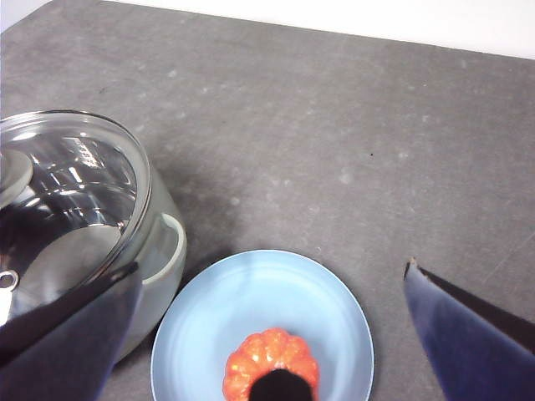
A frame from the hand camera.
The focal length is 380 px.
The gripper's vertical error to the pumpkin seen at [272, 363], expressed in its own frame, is 0.16 m down.
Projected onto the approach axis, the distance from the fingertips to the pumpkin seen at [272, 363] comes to 0.12 m.
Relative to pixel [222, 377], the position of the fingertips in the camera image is higher.
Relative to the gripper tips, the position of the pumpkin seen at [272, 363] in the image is lower.
